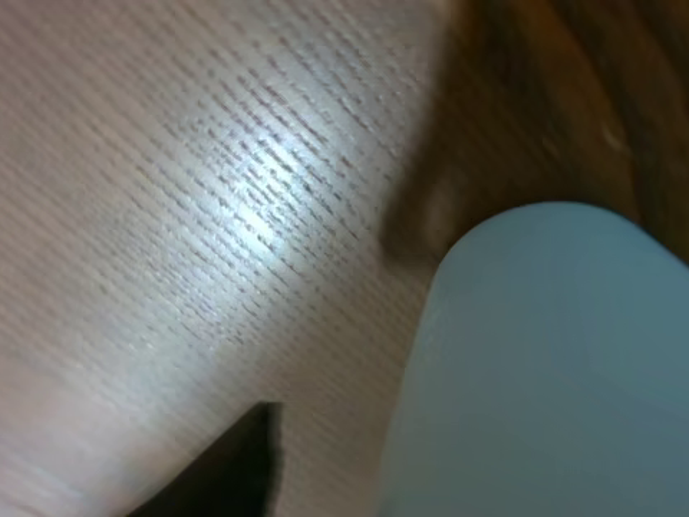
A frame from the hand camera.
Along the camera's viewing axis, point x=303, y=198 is 0.121 meters out.
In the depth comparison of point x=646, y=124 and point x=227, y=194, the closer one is point x=646, y=124.
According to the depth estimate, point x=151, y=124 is 0.118 meters from the camera.
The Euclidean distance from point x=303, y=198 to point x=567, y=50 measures 0.068 meters.
